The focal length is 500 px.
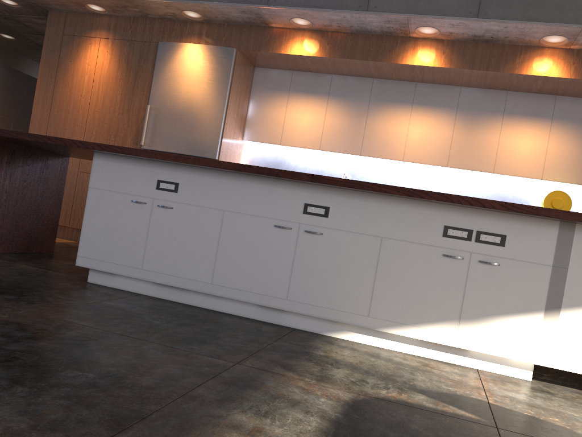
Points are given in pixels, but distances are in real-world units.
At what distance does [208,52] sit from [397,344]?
404cm

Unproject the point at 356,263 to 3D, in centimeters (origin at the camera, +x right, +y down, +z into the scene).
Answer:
(27, 21, 304)

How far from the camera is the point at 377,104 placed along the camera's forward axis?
18.8 feet

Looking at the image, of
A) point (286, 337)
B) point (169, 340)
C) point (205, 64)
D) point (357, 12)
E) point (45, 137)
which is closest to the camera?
point (169, 340)

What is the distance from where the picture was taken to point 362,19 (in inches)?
193

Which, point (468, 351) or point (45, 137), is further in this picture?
point (45, 137)

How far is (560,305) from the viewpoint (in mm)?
2765

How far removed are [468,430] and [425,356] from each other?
1.11m

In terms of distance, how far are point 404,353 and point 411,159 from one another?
3.06m

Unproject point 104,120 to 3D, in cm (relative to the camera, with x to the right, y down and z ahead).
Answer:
(-245, -128, 593)

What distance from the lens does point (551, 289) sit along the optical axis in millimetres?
2780

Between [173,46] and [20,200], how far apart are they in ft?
8.12

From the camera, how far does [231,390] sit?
1873 millimetres

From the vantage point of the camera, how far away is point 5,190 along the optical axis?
4122mm

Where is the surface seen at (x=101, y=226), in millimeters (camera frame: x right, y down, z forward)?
(-1454, -19, 3469)

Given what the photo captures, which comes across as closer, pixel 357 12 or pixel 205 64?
pixel 357 12

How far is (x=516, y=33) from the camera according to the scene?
462 cm

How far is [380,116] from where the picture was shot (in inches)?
225

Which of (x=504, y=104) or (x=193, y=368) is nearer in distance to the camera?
(x=193, y=368)

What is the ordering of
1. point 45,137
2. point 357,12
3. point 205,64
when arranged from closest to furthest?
point 45,137 < point 357,12 < point 205,64

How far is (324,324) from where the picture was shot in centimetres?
313

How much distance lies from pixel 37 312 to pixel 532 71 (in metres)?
4.61

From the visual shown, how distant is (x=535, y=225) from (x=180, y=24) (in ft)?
15.2
